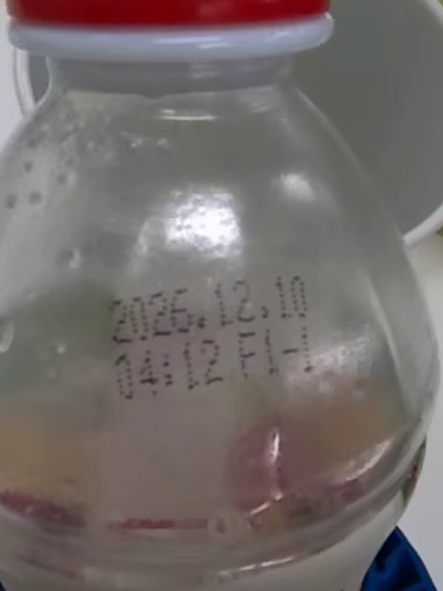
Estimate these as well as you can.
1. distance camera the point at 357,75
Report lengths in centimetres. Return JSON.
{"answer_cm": 35.5}
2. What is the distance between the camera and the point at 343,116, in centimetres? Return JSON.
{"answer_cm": 37.6}
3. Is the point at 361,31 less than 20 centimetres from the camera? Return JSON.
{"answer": false}
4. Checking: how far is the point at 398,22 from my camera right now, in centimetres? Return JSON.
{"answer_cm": 32.2}
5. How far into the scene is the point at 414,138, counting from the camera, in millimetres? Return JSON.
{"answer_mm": 329}
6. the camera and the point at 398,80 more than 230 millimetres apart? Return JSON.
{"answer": true}
